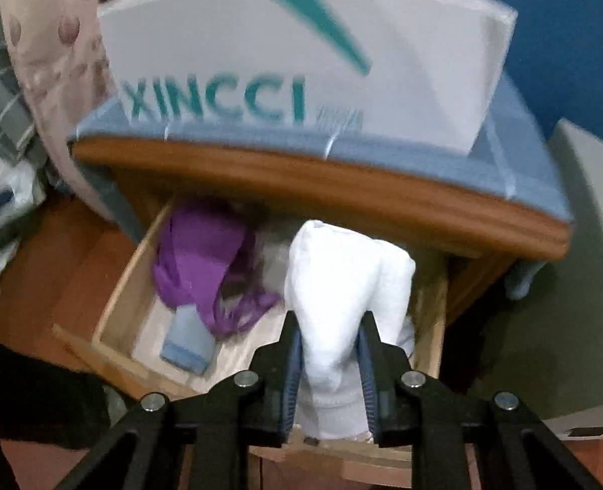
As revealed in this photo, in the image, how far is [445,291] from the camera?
317 millimetres

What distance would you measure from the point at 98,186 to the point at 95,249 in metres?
0.57

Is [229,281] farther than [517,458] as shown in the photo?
Yes

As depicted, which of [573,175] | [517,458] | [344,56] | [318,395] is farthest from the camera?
[573,175]

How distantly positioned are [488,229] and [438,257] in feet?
0.54

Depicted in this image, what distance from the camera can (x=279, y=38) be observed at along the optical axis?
155 mm

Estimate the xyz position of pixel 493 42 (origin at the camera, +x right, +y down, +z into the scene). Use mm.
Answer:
(108, -118, 124)

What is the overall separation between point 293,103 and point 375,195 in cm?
8.4

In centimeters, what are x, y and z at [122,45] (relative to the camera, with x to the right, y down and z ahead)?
(-14.1, -14.7, 16.9)

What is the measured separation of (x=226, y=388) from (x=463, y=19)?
7.85 inches

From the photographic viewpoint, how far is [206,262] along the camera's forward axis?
0.34 metres

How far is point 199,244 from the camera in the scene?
13.81 inches

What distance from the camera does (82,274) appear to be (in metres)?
0.72

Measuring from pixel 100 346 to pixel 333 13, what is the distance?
15.01 inches

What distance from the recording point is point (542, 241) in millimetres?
175

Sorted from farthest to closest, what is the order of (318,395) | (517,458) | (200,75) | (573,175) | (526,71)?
1. (526,71)
2. (573,175)
3. (200,75)
4. (318,395)
5. (517,458)

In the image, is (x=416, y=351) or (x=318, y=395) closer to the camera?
(x=318, y=395)

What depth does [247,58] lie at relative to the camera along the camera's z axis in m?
0.17

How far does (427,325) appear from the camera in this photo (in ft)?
1.03

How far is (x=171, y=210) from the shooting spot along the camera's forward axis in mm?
391

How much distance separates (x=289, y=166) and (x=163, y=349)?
26.7 centimetres

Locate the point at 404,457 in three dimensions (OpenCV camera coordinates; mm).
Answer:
(90, 198, 225)
